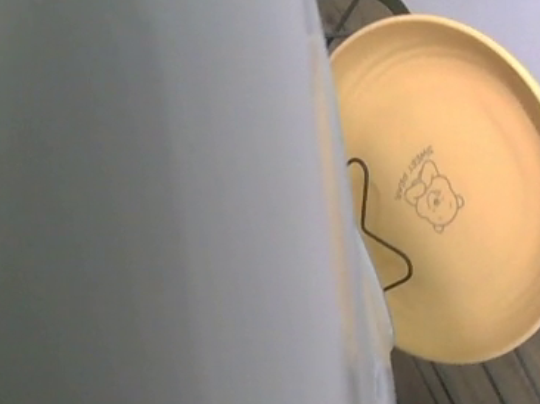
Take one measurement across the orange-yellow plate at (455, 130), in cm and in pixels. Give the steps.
Actual span: about 17.5 cm
Edges: (424, 17), (509, 350)
Span in the image = sqrt((509 - 424)^2 + (350 - 17)^2) = 344 px
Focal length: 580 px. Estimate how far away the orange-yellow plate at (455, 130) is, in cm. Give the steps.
Distance from the camera = focal length * actual span / span in the image = 580 * 17.5 / 344 = 29.5 cm
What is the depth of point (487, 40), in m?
0.260
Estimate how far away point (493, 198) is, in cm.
31.1
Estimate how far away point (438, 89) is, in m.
0.313
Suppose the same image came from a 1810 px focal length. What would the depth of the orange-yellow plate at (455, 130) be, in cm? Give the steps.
Distance from the camera = focal length * actual span / span in the image = 1810 * 17.5 / 344 = 92.1 cm
